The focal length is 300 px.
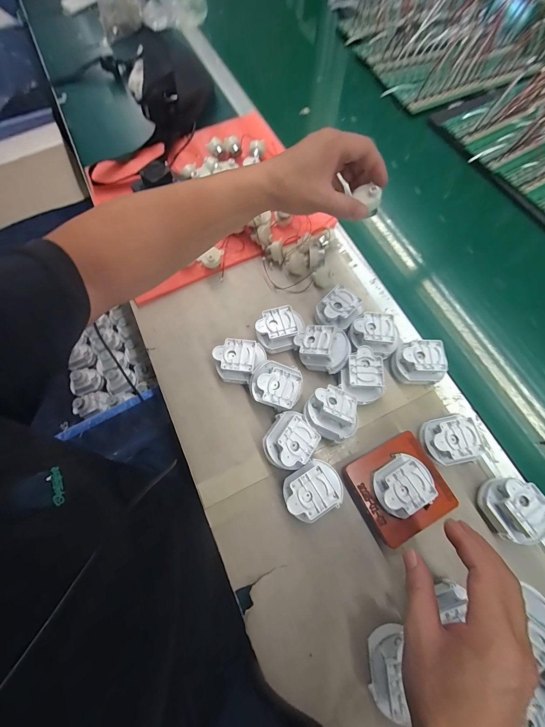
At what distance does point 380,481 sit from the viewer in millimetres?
353

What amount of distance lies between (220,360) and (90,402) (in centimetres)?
46.2

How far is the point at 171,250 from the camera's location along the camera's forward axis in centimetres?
33.5

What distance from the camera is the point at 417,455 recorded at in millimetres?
360

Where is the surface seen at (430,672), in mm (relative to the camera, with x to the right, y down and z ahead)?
(104, 203, 192)

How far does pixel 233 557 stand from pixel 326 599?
0.117m

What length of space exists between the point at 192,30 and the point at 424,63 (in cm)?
57.6

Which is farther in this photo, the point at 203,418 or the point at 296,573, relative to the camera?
the point at 203,418

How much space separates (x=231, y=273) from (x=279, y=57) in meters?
1.418

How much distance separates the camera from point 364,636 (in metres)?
0.328

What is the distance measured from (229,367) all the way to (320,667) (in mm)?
345

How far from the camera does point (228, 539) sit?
36.2cm

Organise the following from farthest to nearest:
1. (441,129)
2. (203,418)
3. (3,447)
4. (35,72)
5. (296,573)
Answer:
(35,72) > (441,129) > (203,418) > (296,573) > (3,447)

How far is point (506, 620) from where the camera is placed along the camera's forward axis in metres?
0.190

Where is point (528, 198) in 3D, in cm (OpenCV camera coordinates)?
(48.2, -31.1, 55.5)

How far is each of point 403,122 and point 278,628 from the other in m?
0.966

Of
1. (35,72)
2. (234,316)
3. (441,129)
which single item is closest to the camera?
(234,316)

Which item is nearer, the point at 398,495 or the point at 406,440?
the point at 398,495

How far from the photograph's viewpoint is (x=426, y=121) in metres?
0.653

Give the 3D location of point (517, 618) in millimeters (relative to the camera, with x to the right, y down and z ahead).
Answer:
(165, 172, 196)

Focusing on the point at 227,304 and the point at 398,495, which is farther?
the point at 227,304

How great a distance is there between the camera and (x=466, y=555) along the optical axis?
22.7cm

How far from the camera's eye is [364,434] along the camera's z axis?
1.321ft
